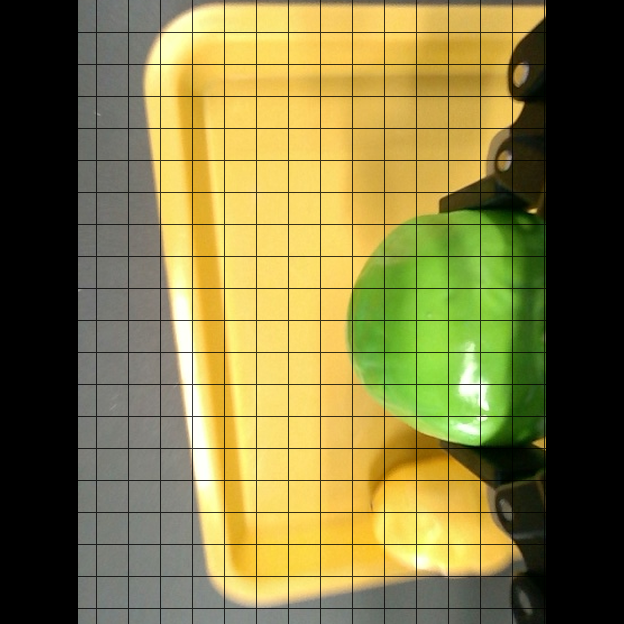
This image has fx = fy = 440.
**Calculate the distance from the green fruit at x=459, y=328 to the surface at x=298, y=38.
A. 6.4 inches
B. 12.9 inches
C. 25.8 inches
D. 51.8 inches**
A

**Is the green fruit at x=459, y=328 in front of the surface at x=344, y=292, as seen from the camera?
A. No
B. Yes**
B

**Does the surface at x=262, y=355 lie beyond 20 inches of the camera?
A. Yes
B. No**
B

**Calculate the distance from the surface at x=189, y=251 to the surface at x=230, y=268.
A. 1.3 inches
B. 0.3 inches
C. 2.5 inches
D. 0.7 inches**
A

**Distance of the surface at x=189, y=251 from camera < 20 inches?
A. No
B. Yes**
B

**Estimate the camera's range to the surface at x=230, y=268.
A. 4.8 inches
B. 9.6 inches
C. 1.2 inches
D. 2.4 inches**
B

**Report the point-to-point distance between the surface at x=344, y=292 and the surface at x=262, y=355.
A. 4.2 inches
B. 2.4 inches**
B

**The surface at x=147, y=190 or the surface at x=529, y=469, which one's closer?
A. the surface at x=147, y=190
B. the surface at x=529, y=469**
B

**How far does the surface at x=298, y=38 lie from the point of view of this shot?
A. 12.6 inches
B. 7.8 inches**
B

